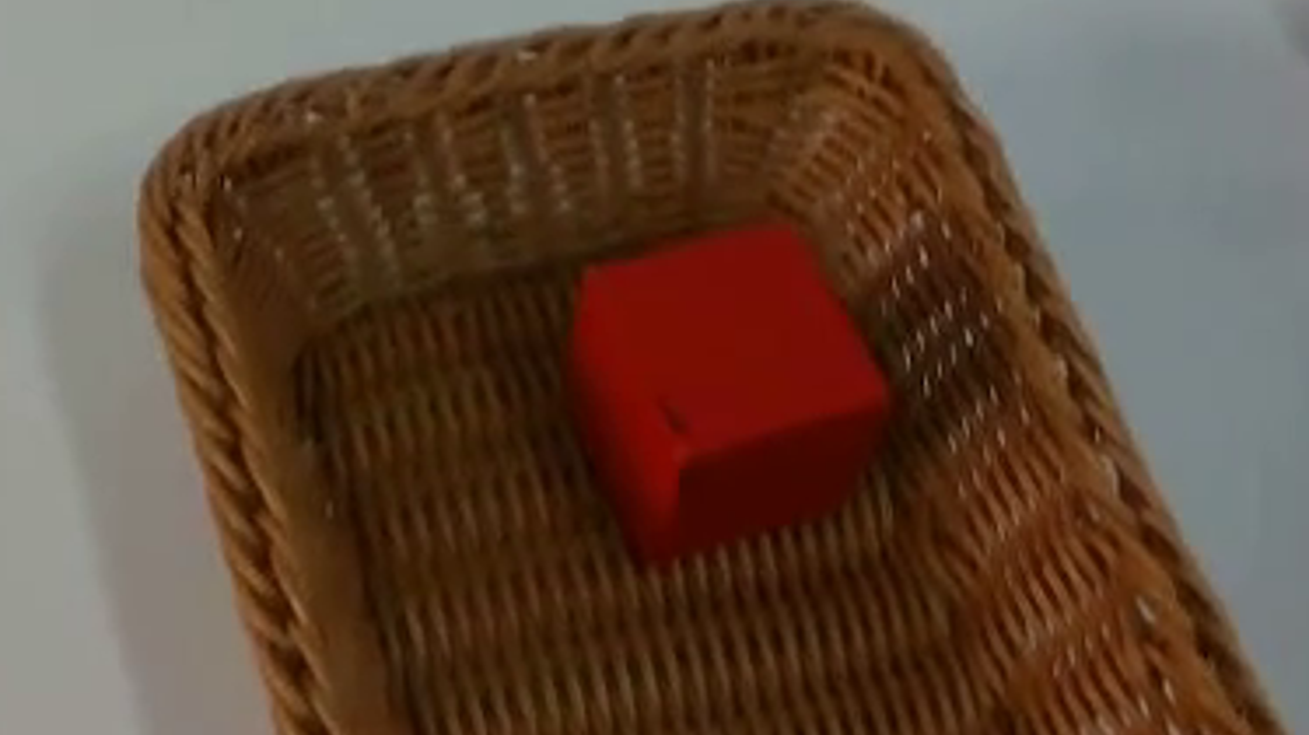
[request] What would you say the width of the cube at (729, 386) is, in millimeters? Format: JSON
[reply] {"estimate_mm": 65}
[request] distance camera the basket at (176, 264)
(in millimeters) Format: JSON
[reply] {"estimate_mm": 448}
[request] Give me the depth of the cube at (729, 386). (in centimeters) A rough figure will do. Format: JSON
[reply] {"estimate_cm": 44}
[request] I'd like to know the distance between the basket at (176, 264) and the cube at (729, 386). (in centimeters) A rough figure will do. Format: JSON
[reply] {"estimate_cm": 12}
